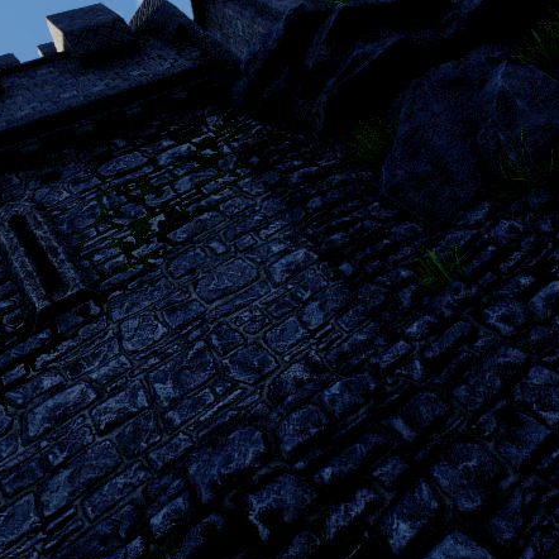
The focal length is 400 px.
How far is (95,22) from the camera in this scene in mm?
9817

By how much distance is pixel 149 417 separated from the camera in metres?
4.58

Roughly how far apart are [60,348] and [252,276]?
8.79 feet

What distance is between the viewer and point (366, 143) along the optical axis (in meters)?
7.39

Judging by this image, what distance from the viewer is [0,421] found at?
183 inches

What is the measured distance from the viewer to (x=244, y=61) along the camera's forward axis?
28.7 feet

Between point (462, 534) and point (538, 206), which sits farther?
point (538, 206)

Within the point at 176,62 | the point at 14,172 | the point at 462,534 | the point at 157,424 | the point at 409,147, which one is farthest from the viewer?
the point at 176,62

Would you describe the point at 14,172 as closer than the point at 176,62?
Yes

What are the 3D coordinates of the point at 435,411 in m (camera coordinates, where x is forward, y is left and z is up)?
(4.04, -1.64, -1.40)

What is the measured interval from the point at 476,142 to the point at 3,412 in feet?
24.4

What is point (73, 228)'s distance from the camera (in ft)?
22.3

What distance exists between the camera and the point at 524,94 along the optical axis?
6.11 m

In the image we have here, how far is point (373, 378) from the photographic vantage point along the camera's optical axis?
445 centimetres

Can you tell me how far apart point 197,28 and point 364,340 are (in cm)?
874

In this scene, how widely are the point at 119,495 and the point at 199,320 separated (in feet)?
7.40

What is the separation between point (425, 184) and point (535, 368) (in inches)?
133

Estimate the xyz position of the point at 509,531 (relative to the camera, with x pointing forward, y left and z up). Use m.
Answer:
(3.11, -1.93, -2.13)

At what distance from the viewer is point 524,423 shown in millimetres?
3829

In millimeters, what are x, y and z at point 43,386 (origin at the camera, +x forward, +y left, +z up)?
(4926, 2845, -1320)

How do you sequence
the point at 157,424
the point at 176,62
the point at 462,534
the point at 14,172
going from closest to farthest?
the point at 462,534
the point at 157,424
the point at 14,172
the point at 176,62

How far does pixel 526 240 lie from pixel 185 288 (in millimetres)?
4718

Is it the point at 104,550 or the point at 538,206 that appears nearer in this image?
the point at 104,550
